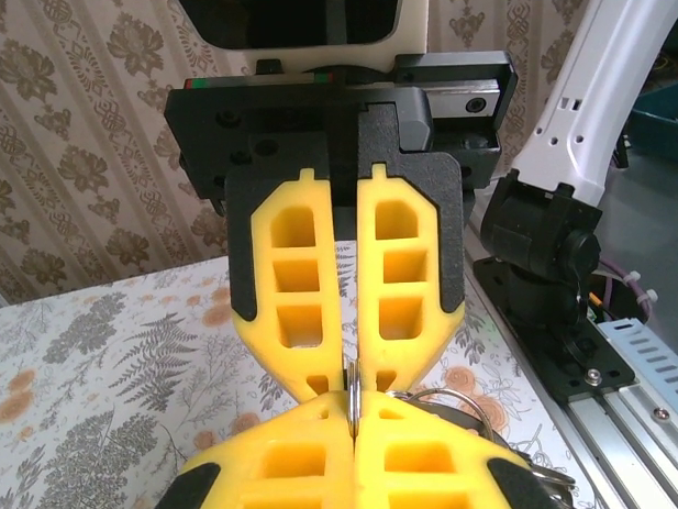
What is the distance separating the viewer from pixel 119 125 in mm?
583

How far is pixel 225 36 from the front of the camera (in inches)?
4.15

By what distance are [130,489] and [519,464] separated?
40.5 centimetres

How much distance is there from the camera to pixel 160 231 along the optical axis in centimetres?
67.9

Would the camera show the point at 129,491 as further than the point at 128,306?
No

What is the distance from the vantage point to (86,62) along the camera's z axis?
0.536 meters

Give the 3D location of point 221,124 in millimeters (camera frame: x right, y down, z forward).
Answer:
(-32, -36, 118)

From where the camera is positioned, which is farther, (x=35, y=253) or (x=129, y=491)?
(x=35, y=253)

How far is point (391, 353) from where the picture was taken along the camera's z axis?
9.9 centimetres

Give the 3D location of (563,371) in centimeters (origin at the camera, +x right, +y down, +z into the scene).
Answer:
(19.5, 10.1, 36.6)

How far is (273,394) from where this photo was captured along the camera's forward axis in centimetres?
42.0

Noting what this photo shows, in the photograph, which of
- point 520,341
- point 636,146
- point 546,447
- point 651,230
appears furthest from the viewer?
point 636,146

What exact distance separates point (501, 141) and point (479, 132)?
0.575 meters

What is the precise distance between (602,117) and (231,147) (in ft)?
1.001

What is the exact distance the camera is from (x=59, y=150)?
59.2 centimetres

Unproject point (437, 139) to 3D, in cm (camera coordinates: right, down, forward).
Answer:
(3.2, -3.7, 13.8)

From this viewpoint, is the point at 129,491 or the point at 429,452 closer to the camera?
the point at 429,452

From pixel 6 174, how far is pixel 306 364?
697 mm

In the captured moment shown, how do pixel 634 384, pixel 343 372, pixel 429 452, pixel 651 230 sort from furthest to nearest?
pixel 651 230 → pixel 634 384 → pixel 343 372 → pixel 429 452

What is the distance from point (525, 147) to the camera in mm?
348

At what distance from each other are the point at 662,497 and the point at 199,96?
370mm

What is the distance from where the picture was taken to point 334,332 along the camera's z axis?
100 millimetres

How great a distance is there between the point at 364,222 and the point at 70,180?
655 millimetres
